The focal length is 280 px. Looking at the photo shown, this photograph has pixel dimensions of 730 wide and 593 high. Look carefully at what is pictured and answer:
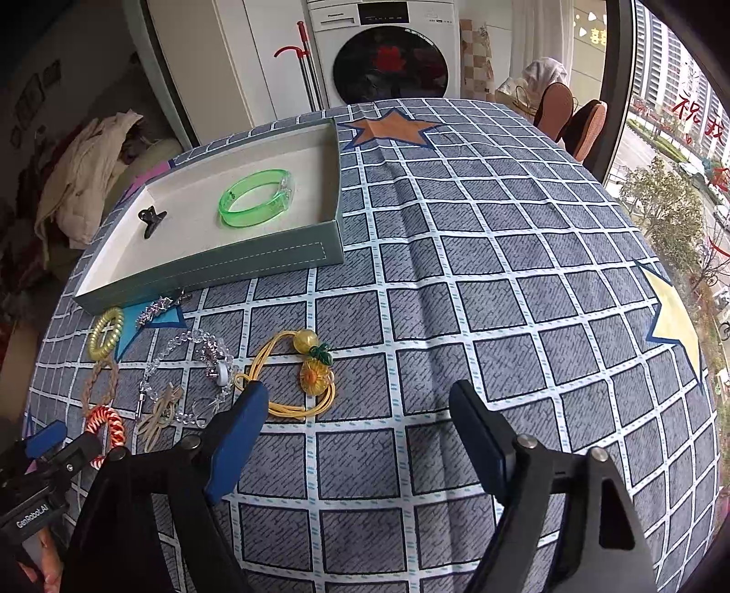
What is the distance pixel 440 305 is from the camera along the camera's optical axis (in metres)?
0.15

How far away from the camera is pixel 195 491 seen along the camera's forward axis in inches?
2.03

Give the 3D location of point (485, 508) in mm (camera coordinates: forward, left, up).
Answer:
(94, -58, -89)

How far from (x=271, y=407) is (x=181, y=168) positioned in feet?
1.14

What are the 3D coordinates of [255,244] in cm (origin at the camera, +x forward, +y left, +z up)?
(16.0, 6.2, 4.1)

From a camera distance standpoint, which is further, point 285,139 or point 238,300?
point 285,139

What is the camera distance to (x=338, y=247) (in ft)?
0.56

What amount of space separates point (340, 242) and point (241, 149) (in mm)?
236

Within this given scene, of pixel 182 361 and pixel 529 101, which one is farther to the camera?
pixel 529 101

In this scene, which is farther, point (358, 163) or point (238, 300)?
point (358, 163)

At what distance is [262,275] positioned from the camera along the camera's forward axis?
186 mm

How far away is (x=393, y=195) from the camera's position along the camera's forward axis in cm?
21.8

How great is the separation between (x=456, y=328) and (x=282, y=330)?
99 mm

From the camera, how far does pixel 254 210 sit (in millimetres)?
207

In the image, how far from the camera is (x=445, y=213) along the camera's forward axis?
195mm

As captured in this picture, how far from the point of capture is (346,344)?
0.499 ft

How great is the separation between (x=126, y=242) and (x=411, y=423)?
377mm

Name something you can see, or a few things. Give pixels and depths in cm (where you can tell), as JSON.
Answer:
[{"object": "washing machine", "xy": [388, 59]}, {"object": "tray", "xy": [205, 221], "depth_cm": 23.8}]
